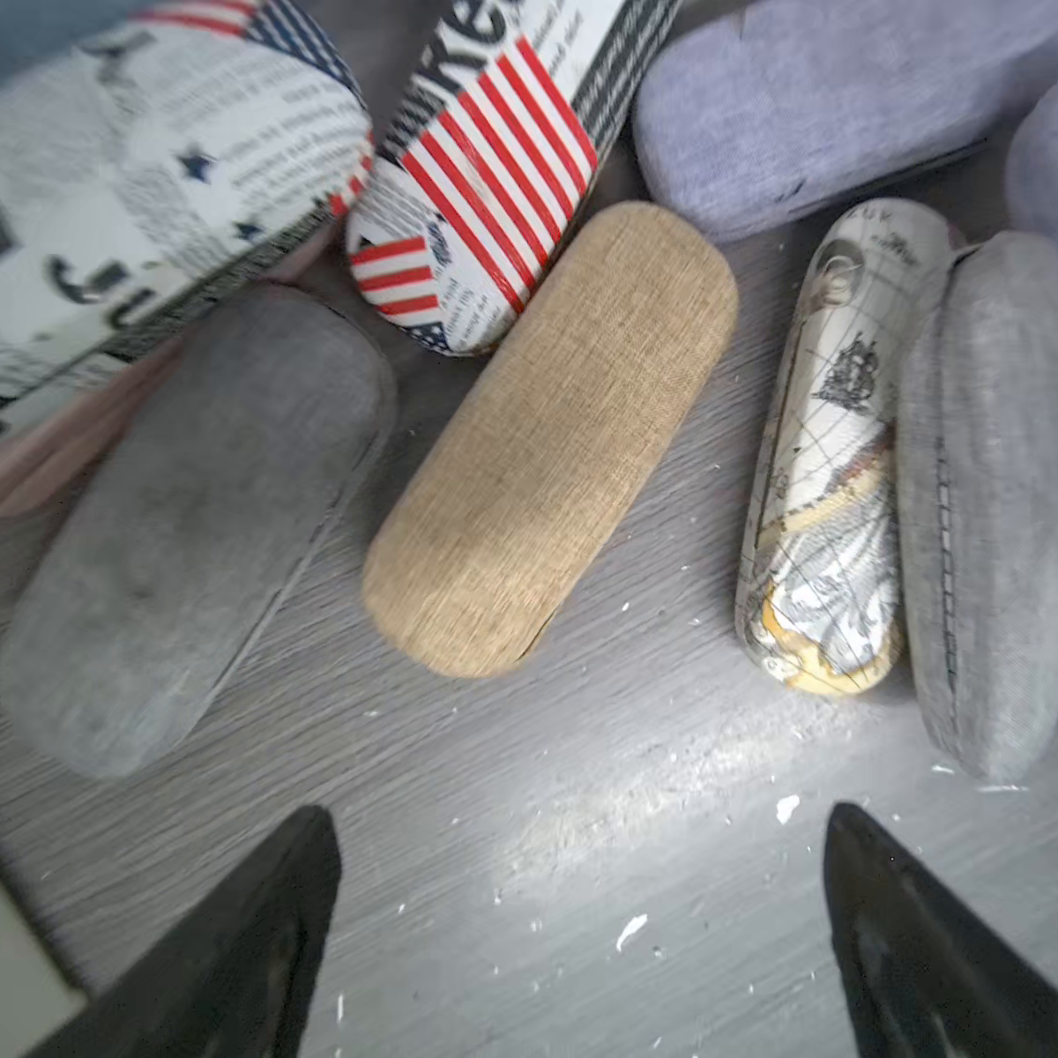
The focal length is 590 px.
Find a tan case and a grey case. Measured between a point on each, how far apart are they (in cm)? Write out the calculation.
Tan case: pixel (550, 439), depth ≈ 17.7 cm
Grey case: pixel (197, 532), depth ≈ 16.4 cm
Gap in the image plane ≈ 10.1 cm
Depth gap = 17.7 − 16.4 = 1.3 cm
Total distance = √(gap in the image plane² + depth gap²) = √(10.1² + 1.3²) = 10.2 cm
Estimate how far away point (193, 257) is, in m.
0.15
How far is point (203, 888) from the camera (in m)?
0.21
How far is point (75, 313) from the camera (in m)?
0.14
